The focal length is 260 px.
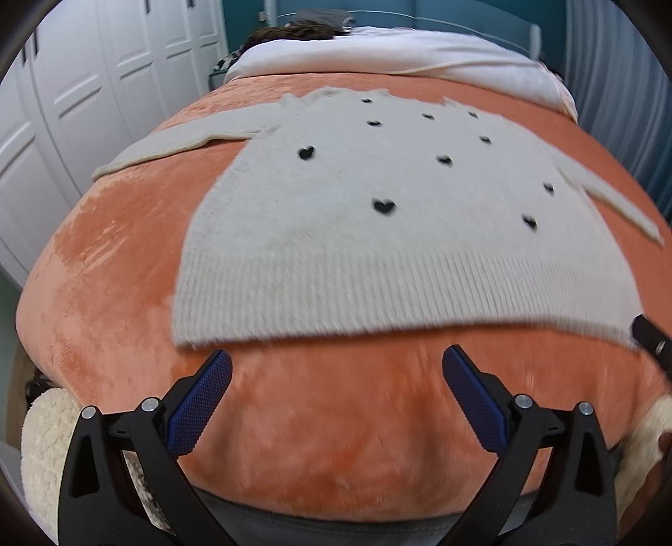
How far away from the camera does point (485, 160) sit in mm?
287

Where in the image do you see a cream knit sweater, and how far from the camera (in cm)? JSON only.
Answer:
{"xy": [378, 234], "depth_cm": 19.7}

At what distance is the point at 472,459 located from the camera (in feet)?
0.347

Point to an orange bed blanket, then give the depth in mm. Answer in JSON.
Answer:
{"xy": [336, 420], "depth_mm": 127}

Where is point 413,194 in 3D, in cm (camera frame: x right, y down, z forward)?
(7.6, -7.7, 23.1)

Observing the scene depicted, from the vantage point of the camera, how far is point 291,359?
14.8cm

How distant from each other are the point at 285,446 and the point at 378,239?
0.155 metres

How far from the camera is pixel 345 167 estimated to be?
259 millimetres

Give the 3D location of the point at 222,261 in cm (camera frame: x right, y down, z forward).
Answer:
(-8.1, -1.0, 17.5)

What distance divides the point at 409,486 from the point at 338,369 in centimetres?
8.3

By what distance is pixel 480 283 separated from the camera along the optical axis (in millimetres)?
169

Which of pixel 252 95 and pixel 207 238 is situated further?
pixel 252 95

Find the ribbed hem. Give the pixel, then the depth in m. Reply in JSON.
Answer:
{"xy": [399, 294], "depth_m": 0.164}

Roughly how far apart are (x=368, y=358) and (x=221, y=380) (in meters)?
0.085

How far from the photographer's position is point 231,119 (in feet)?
1.217

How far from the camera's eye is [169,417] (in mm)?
61

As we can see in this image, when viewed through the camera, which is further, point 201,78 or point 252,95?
point 201,78

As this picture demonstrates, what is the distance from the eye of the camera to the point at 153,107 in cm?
92.4

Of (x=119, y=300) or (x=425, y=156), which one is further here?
(x=425, y=156)

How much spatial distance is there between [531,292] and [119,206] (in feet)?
1.537
